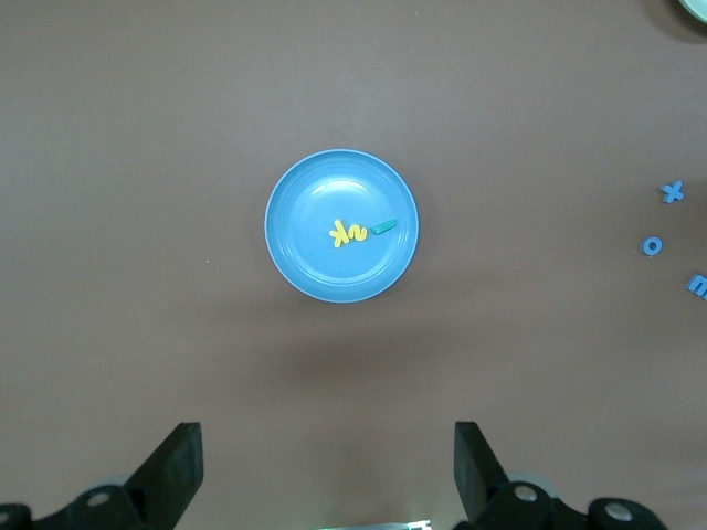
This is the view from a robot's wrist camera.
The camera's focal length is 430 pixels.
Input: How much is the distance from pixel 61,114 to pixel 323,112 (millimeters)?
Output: I get 335 mm.
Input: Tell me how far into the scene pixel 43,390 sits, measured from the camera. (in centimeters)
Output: Somewhere near 61.2 cm.
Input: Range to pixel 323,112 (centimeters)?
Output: About 54.6 cm.
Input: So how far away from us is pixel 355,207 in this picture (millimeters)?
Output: The camera is 563 mm from pixel 355,207.
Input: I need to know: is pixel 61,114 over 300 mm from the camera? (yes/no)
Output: yes
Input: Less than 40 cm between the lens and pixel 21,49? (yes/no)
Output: no
